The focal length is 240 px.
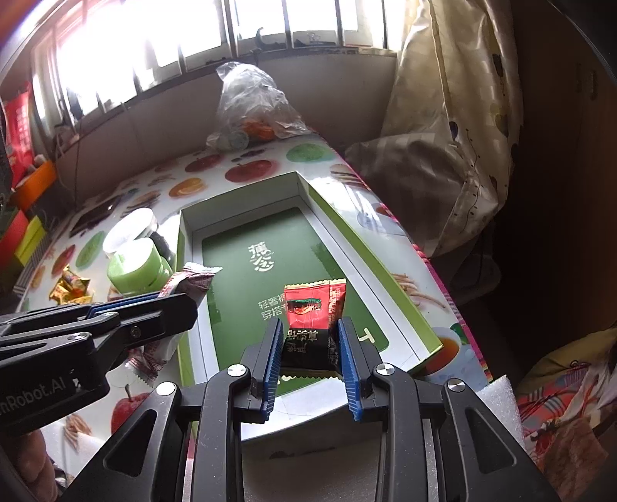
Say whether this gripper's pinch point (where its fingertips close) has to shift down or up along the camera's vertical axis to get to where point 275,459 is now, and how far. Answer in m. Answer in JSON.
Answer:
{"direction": "down", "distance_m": 0.084}

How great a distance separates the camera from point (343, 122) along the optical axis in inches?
22.79

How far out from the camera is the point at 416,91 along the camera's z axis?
46.0 centimetres

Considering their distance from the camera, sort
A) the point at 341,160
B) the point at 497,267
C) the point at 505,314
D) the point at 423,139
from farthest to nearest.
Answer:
the point at 505,314 > the point at 497,267 > the point at 423,139 > the point at 341,160

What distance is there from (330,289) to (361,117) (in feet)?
2.053

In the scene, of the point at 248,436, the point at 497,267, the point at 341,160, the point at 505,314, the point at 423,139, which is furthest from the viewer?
the point at 505,314

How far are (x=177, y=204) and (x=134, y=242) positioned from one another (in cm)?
18.4

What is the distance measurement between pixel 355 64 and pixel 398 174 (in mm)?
338

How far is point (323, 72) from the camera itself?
47.4 centimetres

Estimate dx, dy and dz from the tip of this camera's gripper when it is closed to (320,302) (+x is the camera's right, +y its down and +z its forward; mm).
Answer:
(6, -15, 1)

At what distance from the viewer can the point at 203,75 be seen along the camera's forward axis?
0.416 m

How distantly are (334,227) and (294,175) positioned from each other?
0.300 feet

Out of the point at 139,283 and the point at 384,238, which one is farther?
the point at 384,238

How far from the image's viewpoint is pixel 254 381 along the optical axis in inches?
2.95

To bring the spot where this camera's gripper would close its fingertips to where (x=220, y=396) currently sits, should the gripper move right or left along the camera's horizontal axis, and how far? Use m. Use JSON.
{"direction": "left", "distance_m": 0.029}

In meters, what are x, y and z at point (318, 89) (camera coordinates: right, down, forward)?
(0.028, -0.458, 0.505)

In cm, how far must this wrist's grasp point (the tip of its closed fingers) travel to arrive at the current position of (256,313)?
6.8

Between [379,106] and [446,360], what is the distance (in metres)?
0.674

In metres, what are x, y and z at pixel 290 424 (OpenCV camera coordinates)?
(-0.010, 0.099, 0.122)

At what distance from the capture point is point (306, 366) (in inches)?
4.18

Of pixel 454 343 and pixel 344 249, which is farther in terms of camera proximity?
pixel 344 249

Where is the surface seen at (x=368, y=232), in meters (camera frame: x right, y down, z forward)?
(0.061, -0.030, 0.231)

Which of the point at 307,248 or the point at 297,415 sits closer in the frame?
the point at 297,415

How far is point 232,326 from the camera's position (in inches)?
6.92

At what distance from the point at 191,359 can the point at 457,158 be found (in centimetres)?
59.7

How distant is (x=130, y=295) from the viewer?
0.502ft

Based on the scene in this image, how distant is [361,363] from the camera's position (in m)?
0.083
